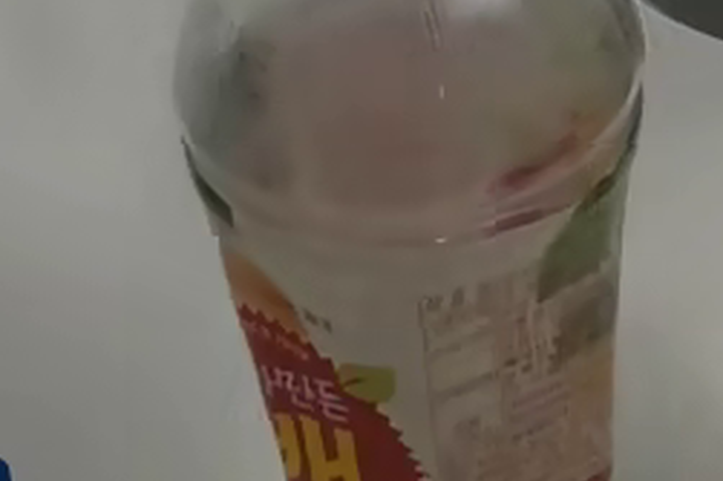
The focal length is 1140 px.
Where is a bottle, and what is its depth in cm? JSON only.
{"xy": [407, 116], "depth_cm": 13.8}
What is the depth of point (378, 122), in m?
0.139
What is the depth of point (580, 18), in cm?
14.5
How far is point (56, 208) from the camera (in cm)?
36.6
